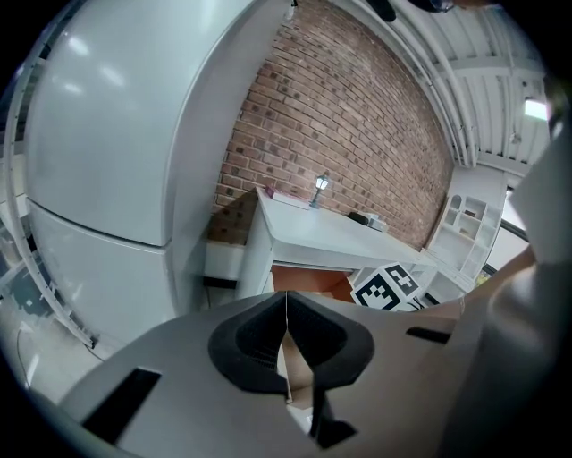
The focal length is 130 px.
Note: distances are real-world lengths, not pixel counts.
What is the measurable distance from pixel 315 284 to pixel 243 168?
2.102 feet

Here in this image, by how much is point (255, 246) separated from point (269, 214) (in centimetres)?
22.1

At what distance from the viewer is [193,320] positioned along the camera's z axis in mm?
57

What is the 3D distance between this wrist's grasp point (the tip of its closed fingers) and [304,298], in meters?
0.019

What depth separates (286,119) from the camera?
614 mm

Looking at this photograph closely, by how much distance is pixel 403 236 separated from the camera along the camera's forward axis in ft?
4.686

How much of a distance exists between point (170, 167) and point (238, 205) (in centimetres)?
63.2

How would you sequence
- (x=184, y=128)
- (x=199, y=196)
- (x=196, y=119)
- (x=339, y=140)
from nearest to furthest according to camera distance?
(x=184, y=128) → (x=196, y=119) → (x=199, y=196) → (x=339, y=140)

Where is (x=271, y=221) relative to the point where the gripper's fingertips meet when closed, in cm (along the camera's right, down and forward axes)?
(-3.4, -6.6, 14.5)

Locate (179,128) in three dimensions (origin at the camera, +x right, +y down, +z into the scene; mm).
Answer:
(-119, -112, 108)

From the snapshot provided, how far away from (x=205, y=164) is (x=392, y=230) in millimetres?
1734

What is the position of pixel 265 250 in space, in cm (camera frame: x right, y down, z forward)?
(-4.6, 5.6, 32.4)

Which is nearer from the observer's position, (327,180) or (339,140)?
(327,180)

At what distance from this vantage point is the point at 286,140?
2.181ft

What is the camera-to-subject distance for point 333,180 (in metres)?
0.841

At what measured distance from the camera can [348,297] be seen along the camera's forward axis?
1.307 ft

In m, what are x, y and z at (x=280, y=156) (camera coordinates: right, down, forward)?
(-0.025, -0.395, 0.691)

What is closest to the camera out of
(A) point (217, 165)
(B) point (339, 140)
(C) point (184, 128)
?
(C) point (184, 128)

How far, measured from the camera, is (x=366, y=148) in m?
0.810

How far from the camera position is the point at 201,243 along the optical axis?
0.543 metres

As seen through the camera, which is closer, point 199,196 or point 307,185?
point 199,196

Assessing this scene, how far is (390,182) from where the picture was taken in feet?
3.273

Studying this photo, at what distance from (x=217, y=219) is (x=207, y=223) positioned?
0.390ft

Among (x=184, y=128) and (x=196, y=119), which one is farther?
(x=196, y=119)

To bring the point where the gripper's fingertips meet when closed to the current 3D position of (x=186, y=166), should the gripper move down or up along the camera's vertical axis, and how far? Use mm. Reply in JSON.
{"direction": "up", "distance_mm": 157}

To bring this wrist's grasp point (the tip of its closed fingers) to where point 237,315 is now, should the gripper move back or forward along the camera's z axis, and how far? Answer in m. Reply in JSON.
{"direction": "back", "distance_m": 0.043}

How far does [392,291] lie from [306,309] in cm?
14.9
